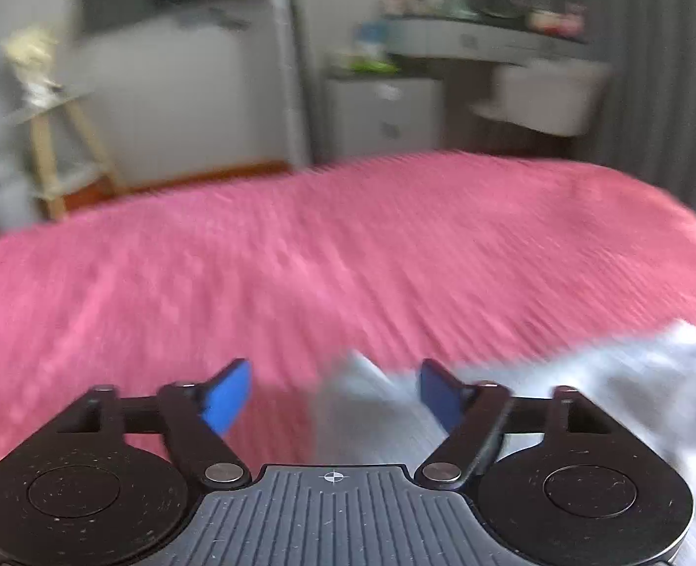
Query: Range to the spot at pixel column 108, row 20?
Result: 104.5 cm.
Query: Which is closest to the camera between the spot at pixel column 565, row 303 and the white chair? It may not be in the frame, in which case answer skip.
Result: The spot at pixel column 565, row 303.
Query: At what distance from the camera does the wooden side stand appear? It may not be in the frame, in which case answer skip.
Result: 111.9 cm.
